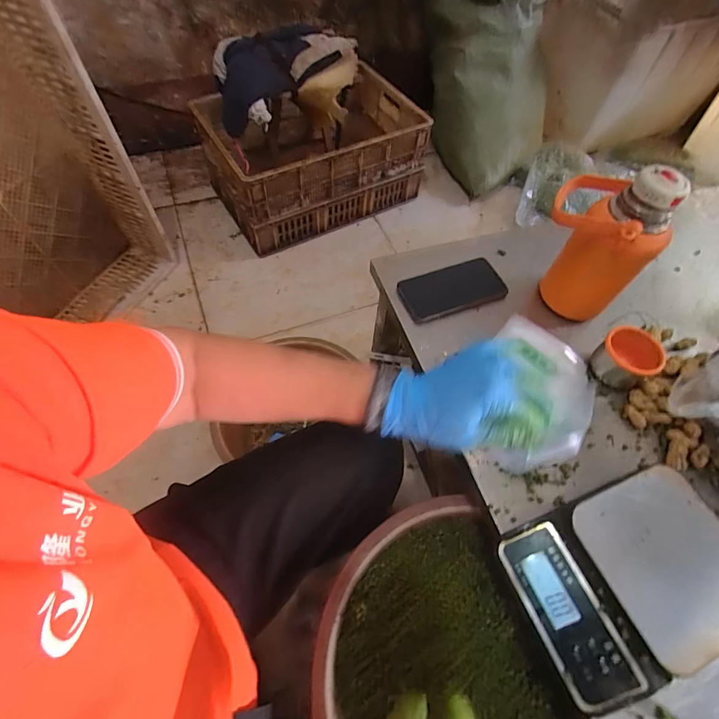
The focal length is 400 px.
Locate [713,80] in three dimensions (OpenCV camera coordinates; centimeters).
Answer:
(141.8, -111.8, 159.8)

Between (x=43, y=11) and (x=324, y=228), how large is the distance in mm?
773

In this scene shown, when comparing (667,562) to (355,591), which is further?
(355,591)

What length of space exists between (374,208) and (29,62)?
0.923 meters

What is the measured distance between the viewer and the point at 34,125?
0.887m

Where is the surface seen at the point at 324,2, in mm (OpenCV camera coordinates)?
(-127, -1286, 1439)

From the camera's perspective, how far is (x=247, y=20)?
1.337 metres

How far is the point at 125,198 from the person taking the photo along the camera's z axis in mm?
1054

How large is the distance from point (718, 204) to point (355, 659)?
98.7 cm

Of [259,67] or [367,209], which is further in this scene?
[367,209]

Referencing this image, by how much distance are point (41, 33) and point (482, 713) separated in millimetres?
1255

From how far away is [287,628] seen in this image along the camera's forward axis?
0.546 meters

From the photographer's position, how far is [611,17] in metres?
1.413

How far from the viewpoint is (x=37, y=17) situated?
0.704 m

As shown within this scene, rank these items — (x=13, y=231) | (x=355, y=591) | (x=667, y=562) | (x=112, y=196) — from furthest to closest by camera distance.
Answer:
(x=112, y=196), (x=13, y=231), (x=355, y=591), (x=667, y=562)

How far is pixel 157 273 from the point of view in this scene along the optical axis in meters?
1.221

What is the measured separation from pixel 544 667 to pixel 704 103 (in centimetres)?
225.7

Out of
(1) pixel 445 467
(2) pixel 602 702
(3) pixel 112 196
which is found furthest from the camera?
(3) pixel 112 196

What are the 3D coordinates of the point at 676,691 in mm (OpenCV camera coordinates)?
(289, 303, 364)

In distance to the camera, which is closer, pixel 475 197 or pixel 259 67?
pixel 259 67

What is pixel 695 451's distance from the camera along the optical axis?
0.477 m

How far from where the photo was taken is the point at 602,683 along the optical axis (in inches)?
13.50

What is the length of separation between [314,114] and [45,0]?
0.618 meters
